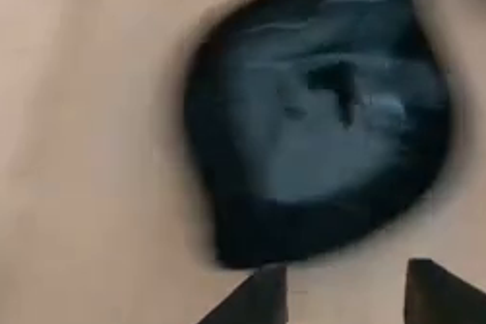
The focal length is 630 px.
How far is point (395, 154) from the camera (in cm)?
19.7
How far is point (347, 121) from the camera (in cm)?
19.7
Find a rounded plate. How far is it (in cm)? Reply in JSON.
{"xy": [316, 107], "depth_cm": 19.7}
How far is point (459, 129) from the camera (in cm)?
21.1
